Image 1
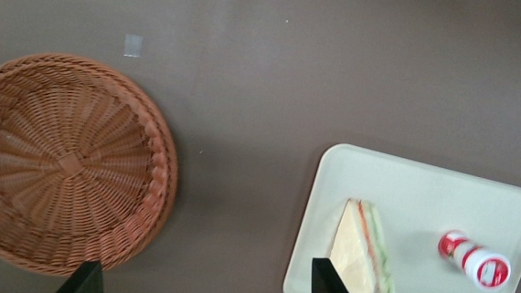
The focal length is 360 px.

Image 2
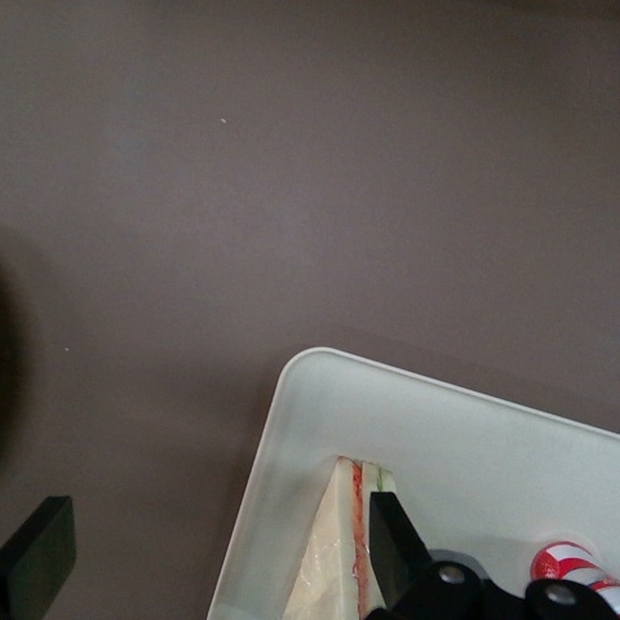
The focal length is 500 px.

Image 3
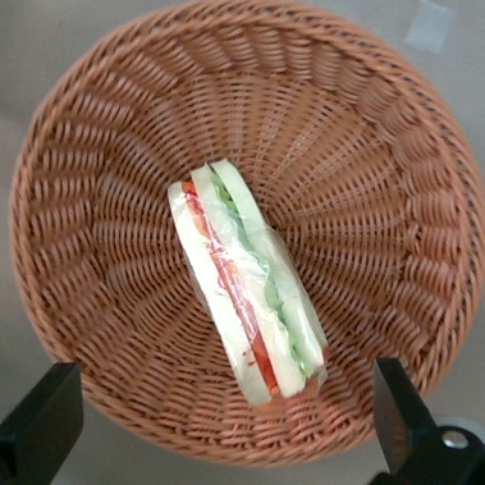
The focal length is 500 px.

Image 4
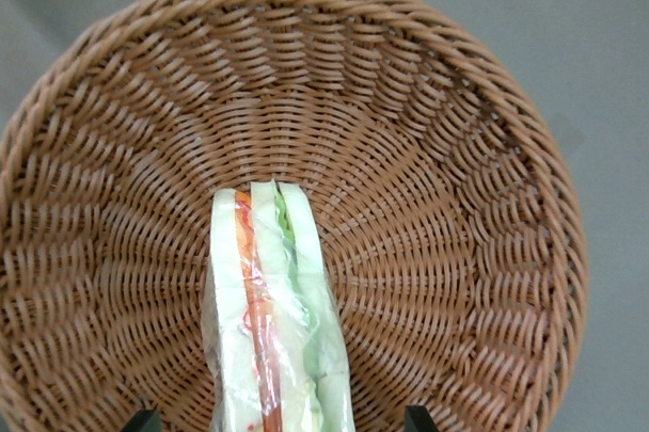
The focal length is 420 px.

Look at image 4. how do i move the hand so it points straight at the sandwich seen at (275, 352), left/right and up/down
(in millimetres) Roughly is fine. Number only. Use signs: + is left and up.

[+1, +20]

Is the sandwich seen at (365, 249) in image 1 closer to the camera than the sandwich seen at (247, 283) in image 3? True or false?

false

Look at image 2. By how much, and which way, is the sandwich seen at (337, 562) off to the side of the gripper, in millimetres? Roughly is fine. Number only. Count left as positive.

-69

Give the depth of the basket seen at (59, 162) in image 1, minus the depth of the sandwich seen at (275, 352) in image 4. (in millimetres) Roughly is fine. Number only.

337

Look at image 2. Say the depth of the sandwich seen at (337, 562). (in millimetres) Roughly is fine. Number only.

343

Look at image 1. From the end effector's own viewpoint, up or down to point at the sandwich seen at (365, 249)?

down

